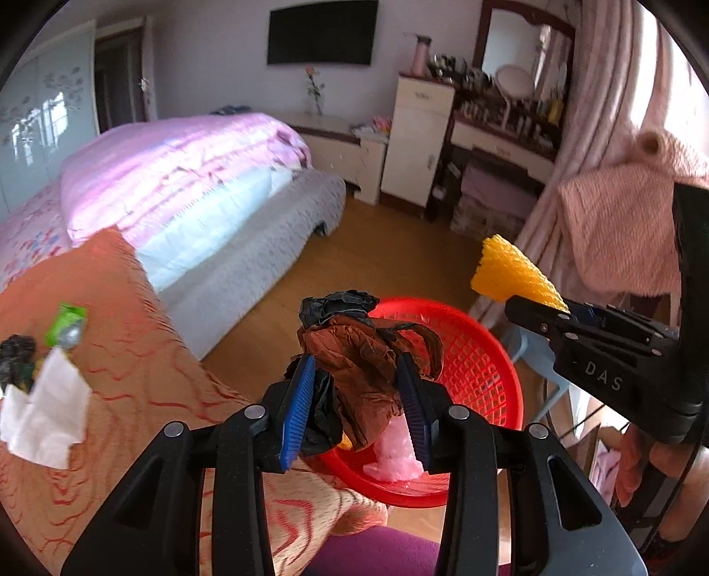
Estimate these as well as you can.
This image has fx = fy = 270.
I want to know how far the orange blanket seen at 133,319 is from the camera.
174 mm.
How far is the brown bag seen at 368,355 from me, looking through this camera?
122 mm.
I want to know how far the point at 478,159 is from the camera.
1270 mm.
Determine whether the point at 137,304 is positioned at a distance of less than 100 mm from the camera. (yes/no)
No.
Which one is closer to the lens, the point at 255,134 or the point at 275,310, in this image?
The point at 255,134.
